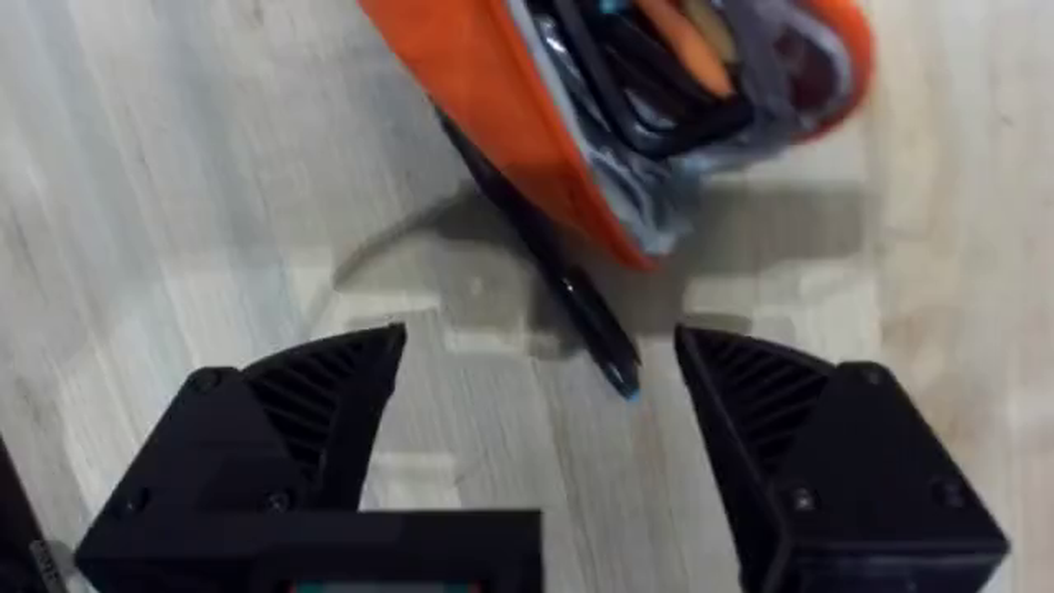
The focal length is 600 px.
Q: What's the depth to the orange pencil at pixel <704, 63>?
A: 19.4 cm
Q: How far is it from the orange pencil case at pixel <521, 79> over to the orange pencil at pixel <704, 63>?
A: 7.6 cm
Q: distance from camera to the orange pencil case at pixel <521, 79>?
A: 14.9 cm
